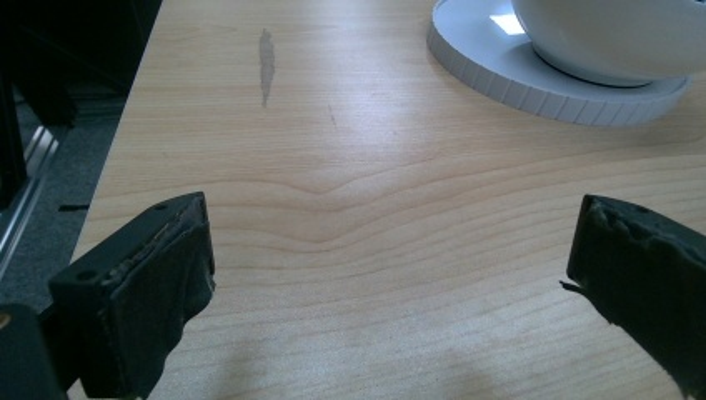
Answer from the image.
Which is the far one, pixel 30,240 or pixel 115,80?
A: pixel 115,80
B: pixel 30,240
A
